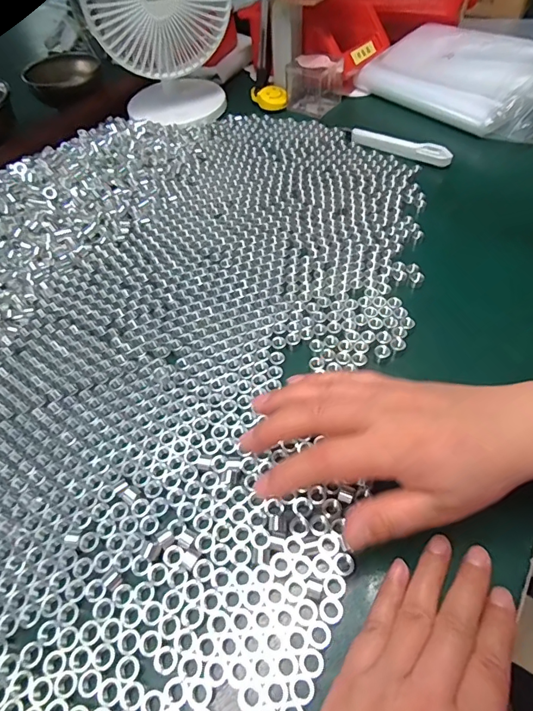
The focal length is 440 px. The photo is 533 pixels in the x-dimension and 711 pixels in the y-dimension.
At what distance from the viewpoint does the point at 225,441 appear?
0.303 metres

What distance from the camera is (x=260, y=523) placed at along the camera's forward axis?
0.270 m

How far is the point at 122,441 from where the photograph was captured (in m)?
0.310

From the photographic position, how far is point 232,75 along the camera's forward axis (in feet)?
2.191

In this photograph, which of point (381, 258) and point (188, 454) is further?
point (381, 258)

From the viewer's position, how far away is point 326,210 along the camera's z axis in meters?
0.449

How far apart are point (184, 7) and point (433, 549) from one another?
599 mm

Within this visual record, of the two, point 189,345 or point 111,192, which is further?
point 111,192

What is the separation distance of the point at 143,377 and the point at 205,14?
1.484 feet

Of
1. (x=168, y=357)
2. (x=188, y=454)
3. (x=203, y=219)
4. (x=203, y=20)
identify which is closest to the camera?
(x=188, y=454)

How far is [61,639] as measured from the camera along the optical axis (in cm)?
24.1

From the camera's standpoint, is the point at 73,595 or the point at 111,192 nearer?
the point at 73,595

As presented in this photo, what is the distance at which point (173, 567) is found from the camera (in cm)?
25.9

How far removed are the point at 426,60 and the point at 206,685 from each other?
0.706 metres

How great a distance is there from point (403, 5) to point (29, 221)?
59.7 cm

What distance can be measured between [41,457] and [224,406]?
13.4 centimetres

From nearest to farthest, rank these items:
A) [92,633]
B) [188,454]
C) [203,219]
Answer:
[92,633]
[188,454]
[203,219]

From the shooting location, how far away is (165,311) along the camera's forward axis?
0.382m

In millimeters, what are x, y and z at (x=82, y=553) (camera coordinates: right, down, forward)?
(-113, 122, 268)

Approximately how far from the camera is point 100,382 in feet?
1.119

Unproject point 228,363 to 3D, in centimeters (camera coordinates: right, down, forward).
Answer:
(-3.0, 0.7, 34.2)

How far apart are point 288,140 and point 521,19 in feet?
1.660

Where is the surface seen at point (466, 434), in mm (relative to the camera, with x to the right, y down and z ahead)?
(102, 40, 221)
